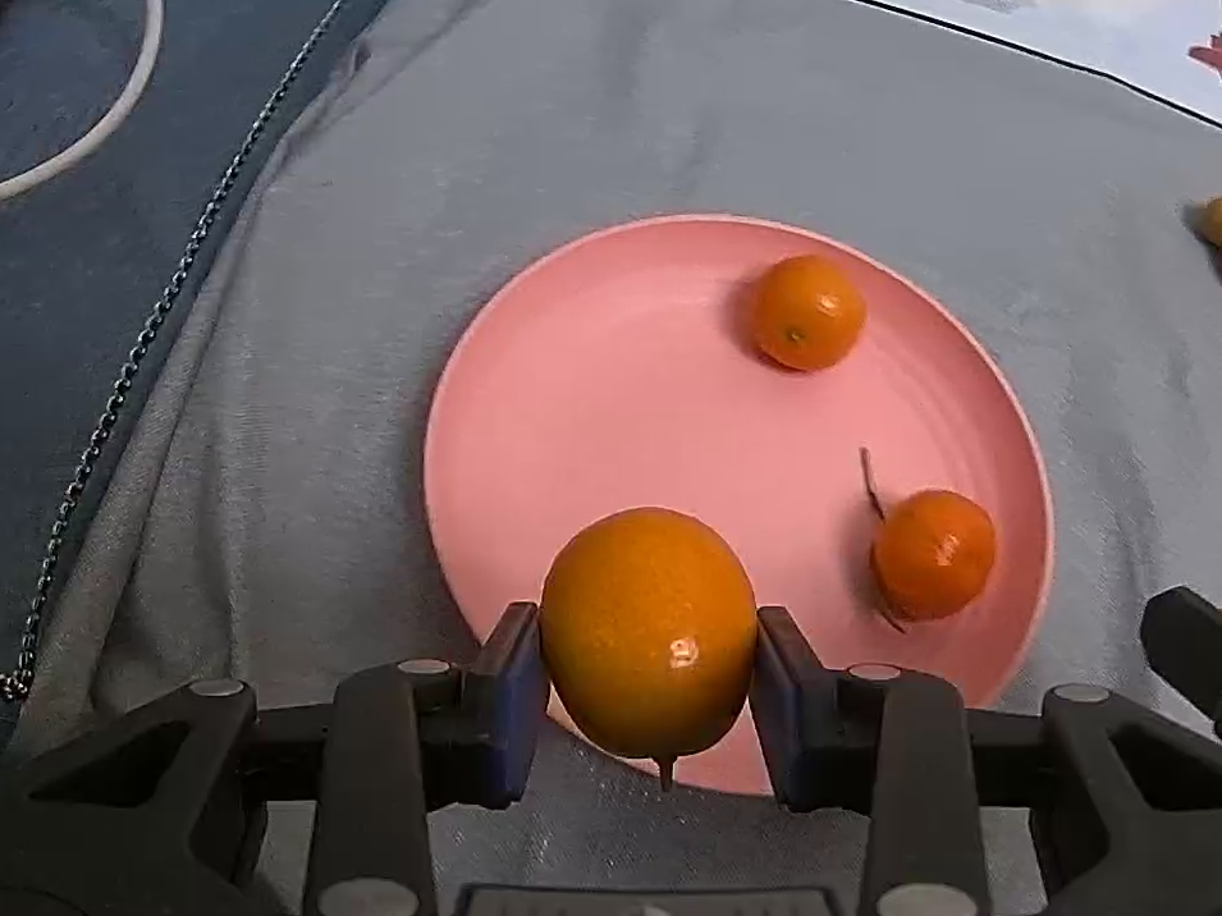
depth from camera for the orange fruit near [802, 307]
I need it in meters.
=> 0.308 meters from the camera.
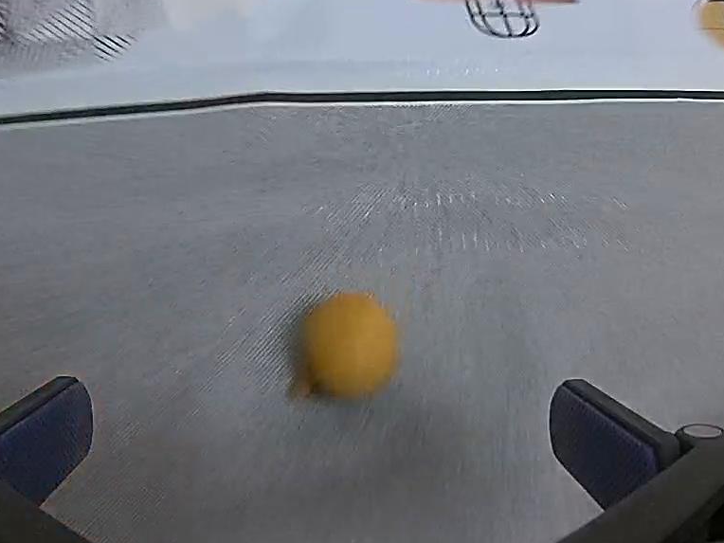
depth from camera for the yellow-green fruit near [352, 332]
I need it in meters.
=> 0.191 meters from the camera.
